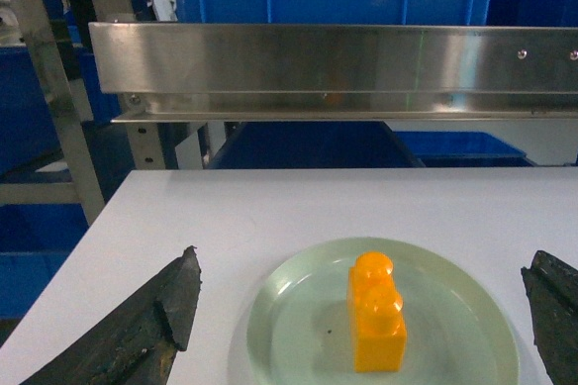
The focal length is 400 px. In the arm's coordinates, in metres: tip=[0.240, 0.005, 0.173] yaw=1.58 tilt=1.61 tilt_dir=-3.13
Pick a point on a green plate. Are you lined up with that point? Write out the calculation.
Green plate: pixel (465, 371)
Going straight down, the gripper lands: below the image
Offset right in the image ≈ 0.084 m
Offset up in the image ≈ 0.094 m
Image right, in the arm's axes = (cos(yaw), sin(yaw)) = (cos(1.58), sin(1.58)) = (-0.009, 1.000)
Image up, in the arm's axes = (-sin(yaw), cos(yaw)) = (-1.000, -0.009)
Move = offset right × image right + offset up × image up = 0.084 × (-0.009, 1.000) + 0.094 × (-1.000, -0.009) = (-0.095, 0.083) m
New position = tip + move = (0.240, 0.005) + (-0.095, 0.083) = (0.145, 0.088) m
Distance to move = √((-0.095)² + 0.083²) = 0.126 m
Lined up (within 0.02 m)? 0.126 ≥ 0.02, so no
